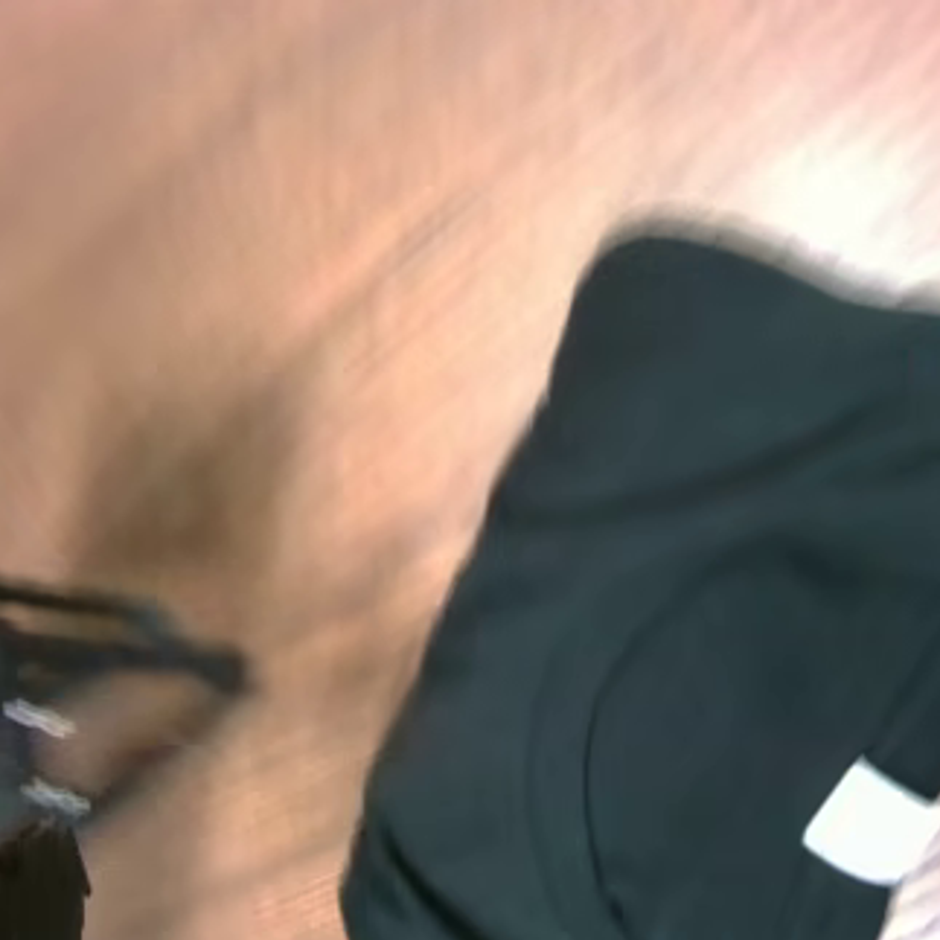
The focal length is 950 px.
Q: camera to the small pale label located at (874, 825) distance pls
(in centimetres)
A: 28.4 cm or so.
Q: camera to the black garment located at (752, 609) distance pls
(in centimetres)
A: 29.5 cm or so.
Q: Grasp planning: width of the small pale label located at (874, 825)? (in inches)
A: Probably around 1.2 in.
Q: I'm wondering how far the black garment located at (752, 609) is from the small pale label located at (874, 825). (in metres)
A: Just about 0.074 m.
